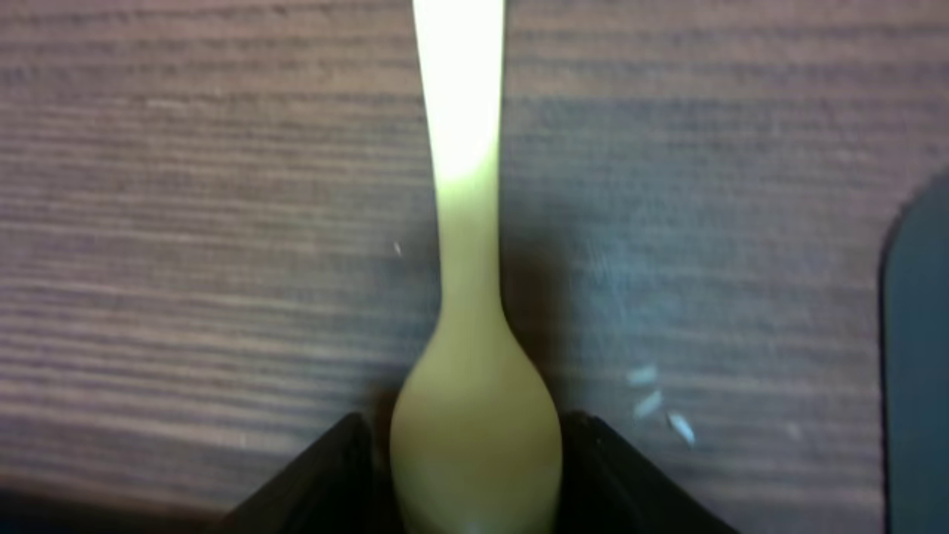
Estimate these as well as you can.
<question>Work out how far left or right the pale yellow spoon @ (475, 430) is from the claw. A rough figure will do.</question>
<answer>right: 1 millimetre</answer>
<question>Depth to the pale yellow spoon @ (475, 430), please.
[A] 86 millimetres
[B] 61 millimetres
[C] 43 millimetres</question>
<answer>A</answer>
<question>Compute the up-down displacement of the pale yellow spoon @ (475, 430) from the gripper's pointing axis in the end effector's frame. A rough figure will do.</question>
<answer>up: 8 millimetres</answer>
